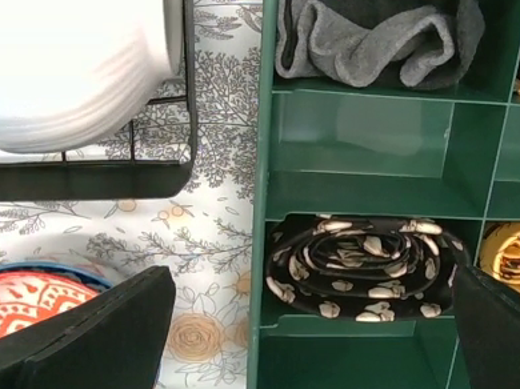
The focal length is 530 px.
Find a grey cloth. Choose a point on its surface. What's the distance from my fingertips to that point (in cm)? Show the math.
Where the fingertips would meet: pixel (311, 277), depth ≈ 14.9 cm
Grey cloth: pixel (362, 23), depth ≈ 24.9 cm
Ahead = object depth − fingertip depth = 24.9 − 14.9 = 10.0 cm
Right of the fingertips ≈ 2.3 cm
Down from the fingertips ≈ -10.8 cm
Straight-line distance = √(ahead² + right² + down²) = √(10.0² + 2.3² + (-10.8)²) = 14.9 cm
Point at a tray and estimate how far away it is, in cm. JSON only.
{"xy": [468, 156], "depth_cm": 29.1}
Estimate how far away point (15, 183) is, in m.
0.26
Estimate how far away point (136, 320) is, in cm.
12.0
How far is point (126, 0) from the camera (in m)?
0.18
